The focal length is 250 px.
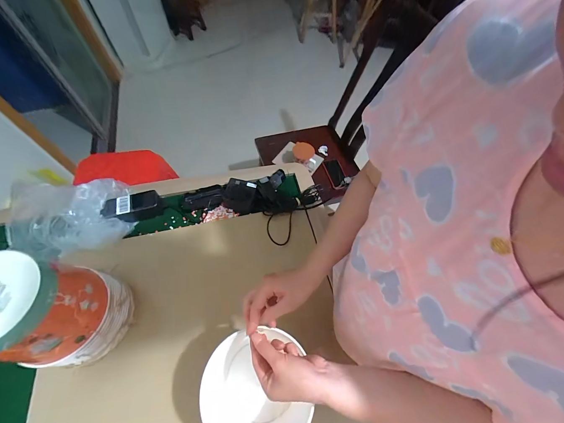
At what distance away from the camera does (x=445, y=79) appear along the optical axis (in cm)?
19.8

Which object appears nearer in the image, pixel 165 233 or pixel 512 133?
pixel 512 133

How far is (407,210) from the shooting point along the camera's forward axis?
254 millimetres

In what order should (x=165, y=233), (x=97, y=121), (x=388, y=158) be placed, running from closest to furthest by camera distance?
(x=388, y=158) → (x=165, y=233) → (x=97, y=121)

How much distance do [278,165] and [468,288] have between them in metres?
0.58

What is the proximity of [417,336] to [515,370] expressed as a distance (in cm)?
8.0

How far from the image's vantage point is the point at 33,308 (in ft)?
1.06

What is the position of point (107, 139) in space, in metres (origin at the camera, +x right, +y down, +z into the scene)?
(-1.553, -0.639, 2.185)

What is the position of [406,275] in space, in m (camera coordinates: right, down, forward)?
(0.132, 0.068, 0.261)

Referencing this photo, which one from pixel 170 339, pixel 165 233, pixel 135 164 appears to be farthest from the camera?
pixel 135 164

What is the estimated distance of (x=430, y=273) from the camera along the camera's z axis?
238 millimetres

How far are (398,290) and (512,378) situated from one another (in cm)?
10.5

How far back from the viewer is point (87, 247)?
0.57m

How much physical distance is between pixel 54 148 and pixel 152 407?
4.351 ft

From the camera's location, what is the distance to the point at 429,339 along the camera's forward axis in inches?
10.00

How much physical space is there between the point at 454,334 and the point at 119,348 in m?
0.61

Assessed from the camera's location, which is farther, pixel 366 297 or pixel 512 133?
pixel 366 297

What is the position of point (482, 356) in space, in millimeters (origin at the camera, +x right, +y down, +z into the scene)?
(175, 127, 215)

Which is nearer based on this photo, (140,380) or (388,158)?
(388,158)

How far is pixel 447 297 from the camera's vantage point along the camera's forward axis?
23.1 centimetres

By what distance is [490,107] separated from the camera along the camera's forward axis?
179 millimetres

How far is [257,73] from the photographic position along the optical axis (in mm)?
1053

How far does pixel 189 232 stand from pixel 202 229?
0.03m
